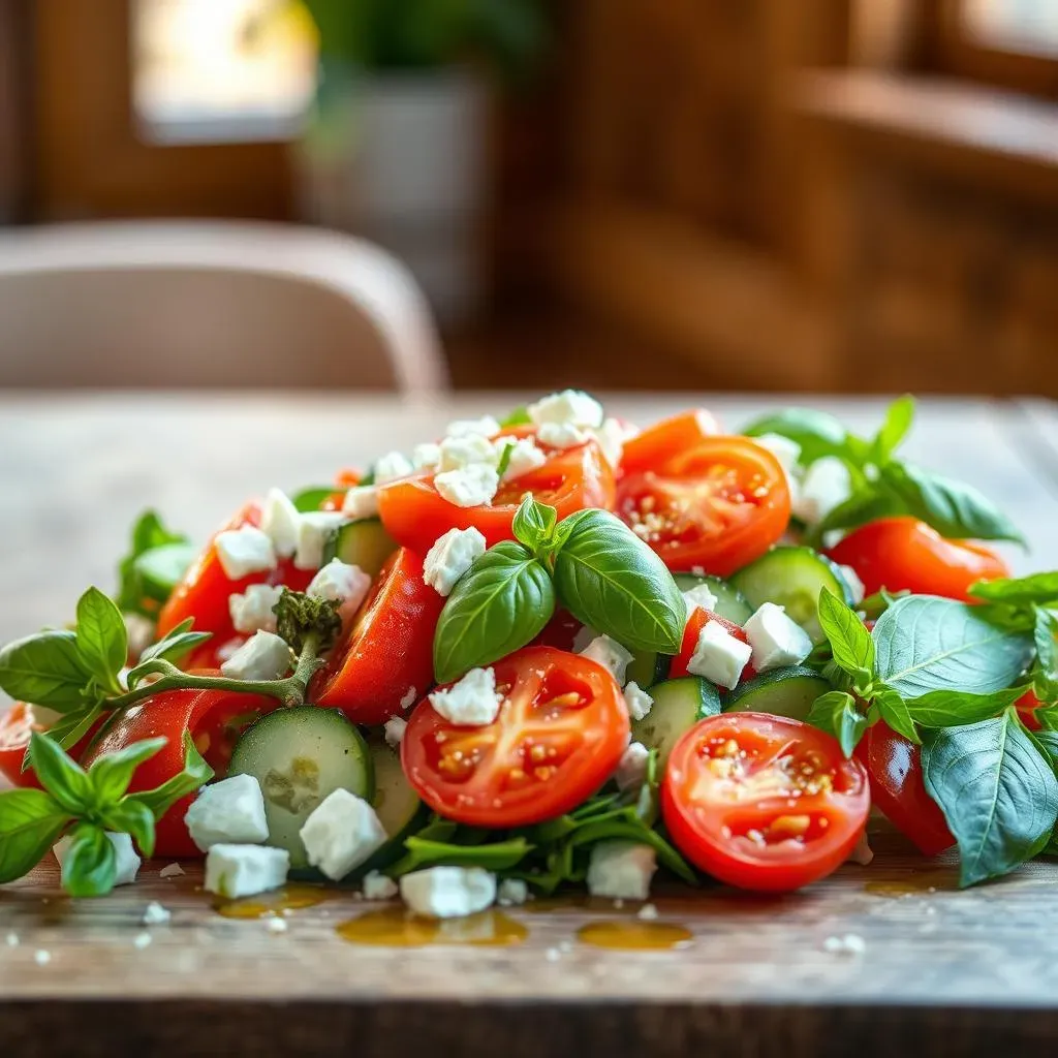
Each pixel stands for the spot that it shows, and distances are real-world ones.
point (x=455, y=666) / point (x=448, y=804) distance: 2.8 cm
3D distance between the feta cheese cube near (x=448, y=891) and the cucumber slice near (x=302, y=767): 4.0 cm
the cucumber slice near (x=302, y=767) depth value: 48.4 cm
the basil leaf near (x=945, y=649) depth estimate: 51.3 cm
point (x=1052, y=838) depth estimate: 49.7 cm
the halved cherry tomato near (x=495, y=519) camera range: 51.0 cm
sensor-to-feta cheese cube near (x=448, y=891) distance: 46.7 cm
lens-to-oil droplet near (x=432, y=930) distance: 46.2 cm
